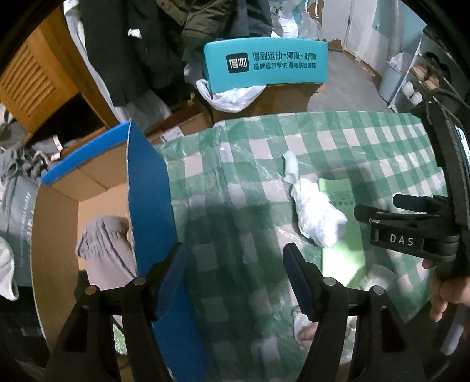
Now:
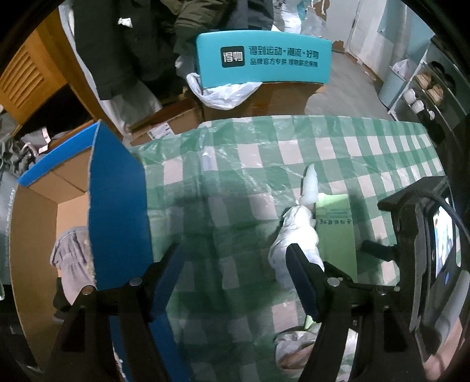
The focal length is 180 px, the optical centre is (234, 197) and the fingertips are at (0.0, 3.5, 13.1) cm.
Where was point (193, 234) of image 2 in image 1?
[214, 217]
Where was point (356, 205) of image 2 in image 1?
[357, 188]
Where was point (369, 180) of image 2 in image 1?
[369, 167]
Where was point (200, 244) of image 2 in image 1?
[221, 225]
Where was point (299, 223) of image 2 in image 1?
[309, 195]
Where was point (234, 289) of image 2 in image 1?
[254, 263]
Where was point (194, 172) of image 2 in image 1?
[212, 165]
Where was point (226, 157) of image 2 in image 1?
[240, 151]
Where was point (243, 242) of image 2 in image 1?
[260, 221]
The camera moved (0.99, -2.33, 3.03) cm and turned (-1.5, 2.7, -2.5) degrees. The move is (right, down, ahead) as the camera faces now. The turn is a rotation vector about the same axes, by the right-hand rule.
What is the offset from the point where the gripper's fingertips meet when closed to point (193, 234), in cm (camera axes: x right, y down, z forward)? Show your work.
Same point in image 1: (214, 217)
Lens distortion: small
With the camera's turn undone = (214, 217) rotated by (1.5, -2.7, 2.5) degrees = (205, 211)
Parallax in y = 211 - 234 = -23 px
Pixels from centre = 211 - 197 = 14 px
Depth = (focal length · move down - pixels from centre · move ahead) / parallax = (180 · (-2.33) - 14 · 3.03) / (-23) = (-419.4 - 42.42) / (-23) = -461.82 / (-23) = 20.1 cm
Right of the camera ≈ -4.7 cm
Down from the camera ≈ 4.2 cm
Offset = (right, down, depth) - fingertips = (-4.7, 4.2, 20.1) - (0.0, 3.5, 13.1) = (-4.7, 0.7, 7.0) cm
If I closed now, would that point be between the fingertips? no
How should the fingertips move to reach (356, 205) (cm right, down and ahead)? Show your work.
Same point in image 1: (357, 188)
Lens distortion: too large to triangulate
Estimated depth ≈ 21.8 cm
Right of the camera ≈ 17.8 cm
Down from the camera ≈ 1.1 cm
Offset = (right, down, depth) - fingertips = (17.8, 1.1, 21.8) - (0.0, 3.5, 13.1) = (17.8, -2.4, 8.7) cm
If I closed now, would that point be between the fingertips? no
